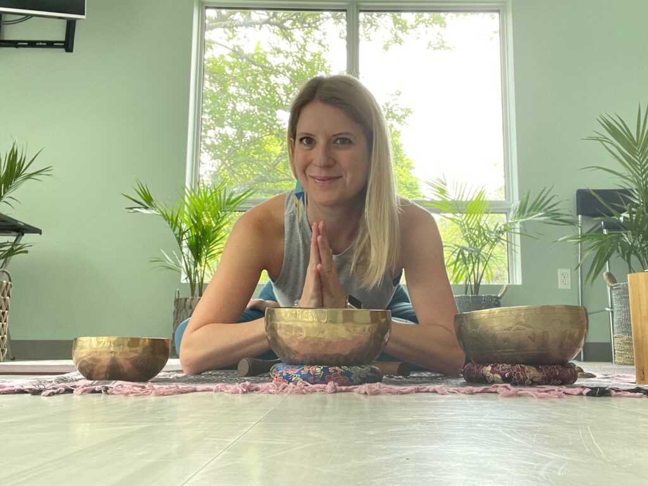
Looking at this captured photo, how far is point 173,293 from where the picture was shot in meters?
4.17

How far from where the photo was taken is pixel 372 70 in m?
4.59

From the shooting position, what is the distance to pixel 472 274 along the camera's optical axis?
404 cm

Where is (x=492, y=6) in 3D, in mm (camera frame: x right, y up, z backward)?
(1175, 1651, -4613)

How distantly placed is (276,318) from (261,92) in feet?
12.3

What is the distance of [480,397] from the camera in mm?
927

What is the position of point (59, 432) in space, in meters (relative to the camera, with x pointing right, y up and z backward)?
(-0.22, -0.16, -0.55)

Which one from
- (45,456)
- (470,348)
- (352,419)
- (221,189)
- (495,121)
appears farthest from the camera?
(495,121)

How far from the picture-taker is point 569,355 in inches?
43.2

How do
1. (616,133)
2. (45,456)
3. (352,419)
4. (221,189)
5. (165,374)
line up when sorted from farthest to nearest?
(221,189), (616,133), (165,374), (352,419), (45,456)

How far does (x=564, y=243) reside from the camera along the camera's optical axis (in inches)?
164

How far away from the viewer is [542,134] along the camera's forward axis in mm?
4305

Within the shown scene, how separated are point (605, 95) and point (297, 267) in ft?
11.3

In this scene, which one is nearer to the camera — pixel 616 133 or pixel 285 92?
pixel 616 133

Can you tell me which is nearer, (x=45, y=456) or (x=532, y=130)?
(x=45, y=456)

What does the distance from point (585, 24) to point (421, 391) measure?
4.08 meters

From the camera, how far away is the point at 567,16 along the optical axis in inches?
173

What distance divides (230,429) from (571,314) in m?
0.69

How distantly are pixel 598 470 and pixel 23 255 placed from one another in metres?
4.37

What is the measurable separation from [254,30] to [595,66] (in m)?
2.31

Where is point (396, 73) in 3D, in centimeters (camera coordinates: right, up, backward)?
(50, 117, -457)

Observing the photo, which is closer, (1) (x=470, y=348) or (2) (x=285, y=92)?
(1) (x=470, y=348)

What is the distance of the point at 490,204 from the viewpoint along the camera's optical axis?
438cm
